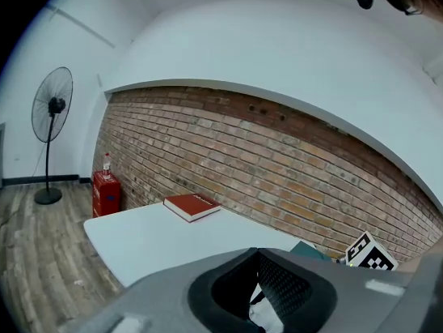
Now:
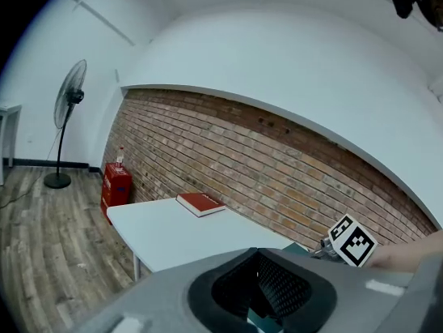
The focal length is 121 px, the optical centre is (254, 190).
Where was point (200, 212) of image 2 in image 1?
[191, 216]
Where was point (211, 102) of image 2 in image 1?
[196, 94]
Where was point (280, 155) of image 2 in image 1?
[277, 145]
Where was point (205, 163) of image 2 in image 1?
[195, 160]
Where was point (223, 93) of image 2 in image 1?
[208, 82]
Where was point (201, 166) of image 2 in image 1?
[191, 164]
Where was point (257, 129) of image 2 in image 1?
[249, 118]
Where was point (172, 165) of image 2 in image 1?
[160, 167]
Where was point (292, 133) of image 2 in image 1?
[287, 119]
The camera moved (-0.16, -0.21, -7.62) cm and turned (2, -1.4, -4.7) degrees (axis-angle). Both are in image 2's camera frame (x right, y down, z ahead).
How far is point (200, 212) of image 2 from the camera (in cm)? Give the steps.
Match in image 1: (191, 216)
Lens distortion: too large to triangulate
Depth by eye ≈ 51.1 cm
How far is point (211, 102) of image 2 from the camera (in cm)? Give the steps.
Match in image 1: (196, 94)
Lens distortion: too large to triangulate
Depth by eye ≈ 79.9 cm
